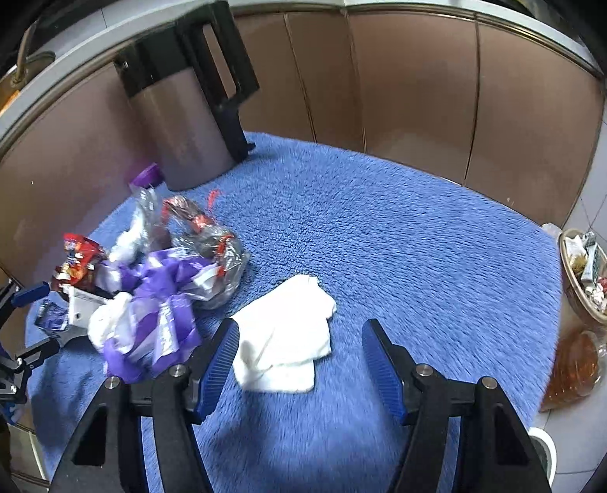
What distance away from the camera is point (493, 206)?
17.7 centimetres

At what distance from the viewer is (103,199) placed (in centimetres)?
32.9

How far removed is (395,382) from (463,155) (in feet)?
2.868

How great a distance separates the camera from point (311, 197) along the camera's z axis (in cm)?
23.2

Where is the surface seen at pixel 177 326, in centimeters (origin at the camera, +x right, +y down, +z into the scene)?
(-7.2, 4.4, 11.6)

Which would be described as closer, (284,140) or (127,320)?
(127,320)

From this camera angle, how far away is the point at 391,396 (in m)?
0.069

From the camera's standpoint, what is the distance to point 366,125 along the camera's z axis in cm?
86.4

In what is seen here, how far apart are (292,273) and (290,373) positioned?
75 millimetres

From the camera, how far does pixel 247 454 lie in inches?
3.64

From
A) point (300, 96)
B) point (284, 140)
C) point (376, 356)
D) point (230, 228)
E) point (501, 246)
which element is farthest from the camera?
point (300, 96)

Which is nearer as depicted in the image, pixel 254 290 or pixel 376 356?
pixel 376 356

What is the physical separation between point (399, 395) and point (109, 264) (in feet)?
0.868

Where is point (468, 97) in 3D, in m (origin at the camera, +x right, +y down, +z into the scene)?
(0.509, -0.476, 0.502)

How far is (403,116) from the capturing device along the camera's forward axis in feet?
2.375

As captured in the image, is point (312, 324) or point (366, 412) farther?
point (312, 324)

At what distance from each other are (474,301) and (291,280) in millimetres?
126

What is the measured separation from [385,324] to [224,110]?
0.967ft

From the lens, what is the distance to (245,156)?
0.323 metres

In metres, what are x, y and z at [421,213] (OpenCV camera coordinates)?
(0.102, -0.030, 0.188)

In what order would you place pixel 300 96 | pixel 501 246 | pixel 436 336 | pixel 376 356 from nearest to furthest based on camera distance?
pixel 376 356
pixel 436 336
pixel 501 246
pixel 300 96

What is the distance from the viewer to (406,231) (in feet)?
0.587

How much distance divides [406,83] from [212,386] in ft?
2.970
